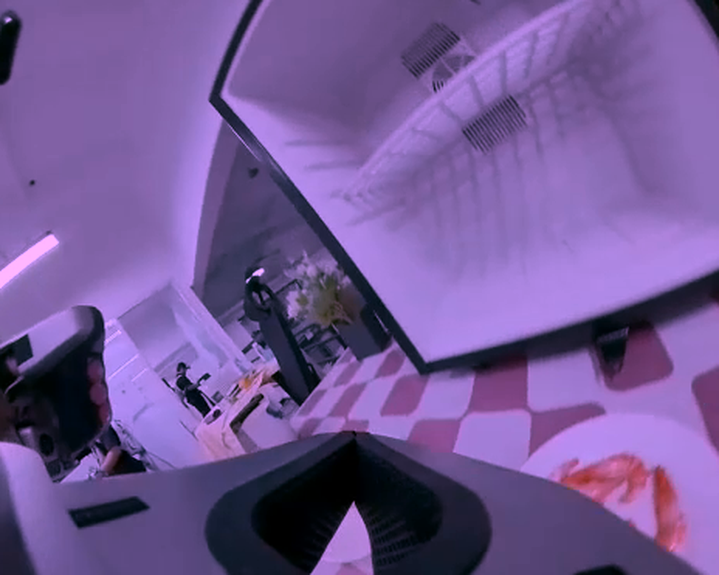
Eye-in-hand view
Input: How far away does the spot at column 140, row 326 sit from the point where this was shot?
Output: approximately 229.9 centimeters
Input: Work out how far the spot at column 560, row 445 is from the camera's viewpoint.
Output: approximately 11.9 centimeters
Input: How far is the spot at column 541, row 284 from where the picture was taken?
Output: approximately 23.7 centimeters
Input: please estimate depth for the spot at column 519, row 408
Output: approximately 18.3 centimeters
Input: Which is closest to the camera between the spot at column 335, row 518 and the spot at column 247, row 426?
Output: the spot at column 335, row 518
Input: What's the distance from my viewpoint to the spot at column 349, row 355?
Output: approximately 64.0 centimeters
